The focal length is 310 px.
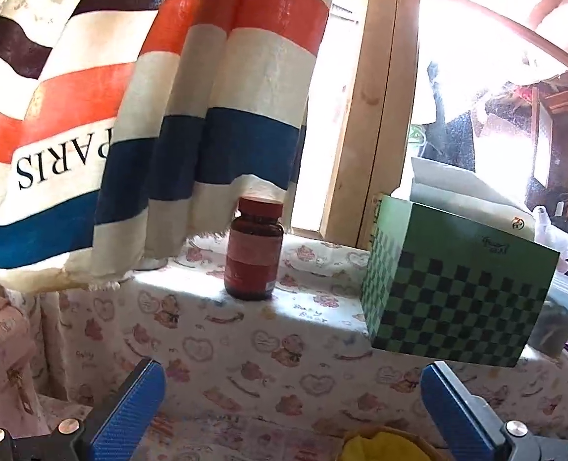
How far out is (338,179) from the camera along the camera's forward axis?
419 mm

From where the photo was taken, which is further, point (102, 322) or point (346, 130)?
point (346, 130)

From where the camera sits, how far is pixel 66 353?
0.982ft

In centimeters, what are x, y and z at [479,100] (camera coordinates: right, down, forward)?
(64.0, -46.4, 79.8)

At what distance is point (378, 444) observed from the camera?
0.825 ft

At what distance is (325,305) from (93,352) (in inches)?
12.14

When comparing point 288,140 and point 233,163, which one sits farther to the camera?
point 288,140

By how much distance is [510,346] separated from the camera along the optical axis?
0.749 ft

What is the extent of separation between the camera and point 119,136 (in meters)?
0.212

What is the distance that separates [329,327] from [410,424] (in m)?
0.168

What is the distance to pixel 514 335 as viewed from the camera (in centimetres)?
22.6

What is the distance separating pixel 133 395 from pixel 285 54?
26.5cm

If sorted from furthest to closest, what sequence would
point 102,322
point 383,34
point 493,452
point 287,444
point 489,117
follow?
point 489,117 > point 383,34 > point 102,322 > point 287,444 > point 493,452

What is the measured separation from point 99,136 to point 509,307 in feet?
1.513

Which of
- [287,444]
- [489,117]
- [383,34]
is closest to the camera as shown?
[287,444]

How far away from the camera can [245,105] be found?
0.235 m

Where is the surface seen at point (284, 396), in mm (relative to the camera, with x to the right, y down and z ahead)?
(0, 178, 292)

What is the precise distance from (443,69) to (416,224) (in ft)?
2.543

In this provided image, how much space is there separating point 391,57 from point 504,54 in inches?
35.42

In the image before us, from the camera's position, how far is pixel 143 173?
8.73 inches

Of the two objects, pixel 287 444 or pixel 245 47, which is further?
pixel 287 444

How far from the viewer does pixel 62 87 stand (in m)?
0.230

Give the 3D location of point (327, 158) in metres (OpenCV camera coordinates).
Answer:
(0.066, -0.112, 0.456)
